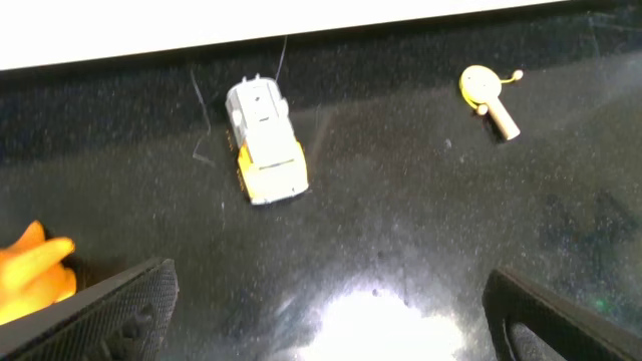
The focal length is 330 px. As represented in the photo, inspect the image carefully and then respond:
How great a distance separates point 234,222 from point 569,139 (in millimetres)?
421

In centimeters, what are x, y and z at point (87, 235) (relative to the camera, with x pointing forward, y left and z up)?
(29.2, 20.5, -4.9)

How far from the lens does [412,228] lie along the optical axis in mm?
341

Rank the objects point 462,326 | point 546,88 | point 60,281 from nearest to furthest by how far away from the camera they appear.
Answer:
point 60,281
point 462,326
point 546,88

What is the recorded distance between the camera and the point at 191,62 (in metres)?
0.361

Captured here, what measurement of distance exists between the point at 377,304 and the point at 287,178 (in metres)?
0.148

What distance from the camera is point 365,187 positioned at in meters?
0.347

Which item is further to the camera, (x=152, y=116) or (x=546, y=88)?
(x=546, y=88)

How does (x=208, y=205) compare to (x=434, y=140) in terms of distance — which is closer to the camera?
(x=208, y=205)

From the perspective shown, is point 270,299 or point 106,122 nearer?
point 270,299

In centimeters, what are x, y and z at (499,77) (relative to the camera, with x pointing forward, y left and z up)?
(42.4, -24.3, 13.6)

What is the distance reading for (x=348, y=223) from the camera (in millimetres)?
332

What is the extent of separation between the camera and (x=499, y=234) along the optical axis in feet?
1.161

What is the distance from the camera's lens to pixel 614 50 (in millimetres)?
473

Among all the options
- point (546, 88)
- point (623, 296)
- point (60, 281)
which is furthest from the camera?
point (546, 88)

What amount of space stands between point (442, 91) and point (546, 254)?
22.0 centimetres

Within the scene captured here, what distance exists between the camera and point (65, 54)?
24.8 centimetres

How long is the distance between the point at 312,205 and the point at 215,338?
0.150 m

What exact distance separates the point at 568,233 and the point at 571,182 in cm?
6.6

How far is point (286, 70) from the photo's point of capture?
1.240ft

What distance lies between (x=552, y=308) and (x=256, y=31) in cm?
28.6

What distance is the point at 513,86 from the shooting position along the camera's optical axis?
42.2cm

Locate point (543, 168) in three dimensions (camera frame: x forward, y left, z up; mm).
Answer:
(389, -277, 15)
